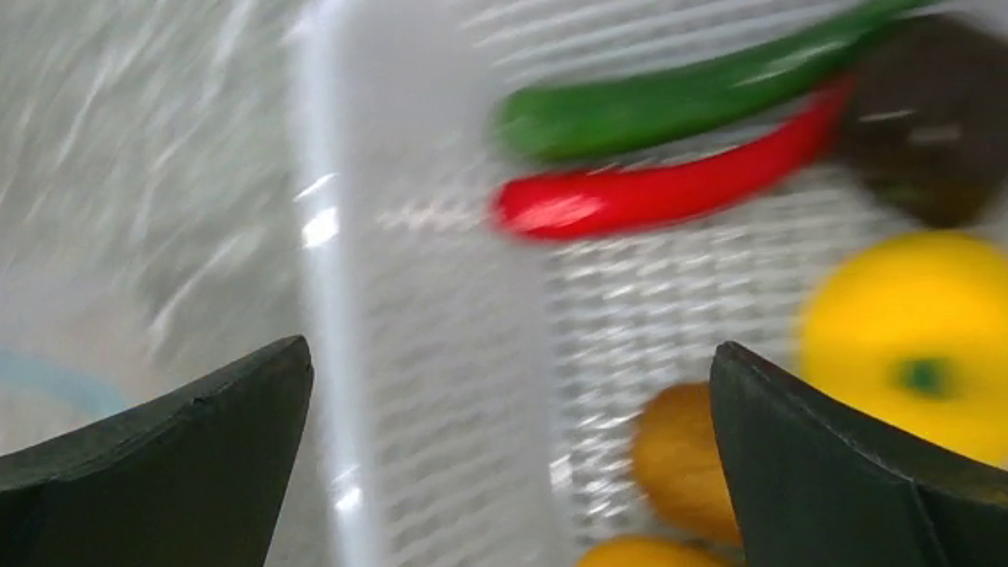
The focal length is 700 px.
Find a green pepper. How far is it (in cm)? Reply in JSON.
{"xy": [608, 116], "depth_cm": 26.3}
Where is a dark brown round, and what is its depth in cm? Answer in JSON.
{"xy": [939, 125], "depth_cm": 20.4}
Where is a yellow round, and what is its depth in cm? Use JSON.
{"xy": [932, 333], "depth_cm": 19.4}
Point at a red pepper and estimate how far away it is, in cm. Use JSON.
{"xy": [569, 205], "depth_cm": 27.0}
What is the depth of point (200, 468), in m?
0.103
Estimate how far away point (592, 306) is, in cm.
30.5
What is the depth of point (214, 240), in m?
0.391
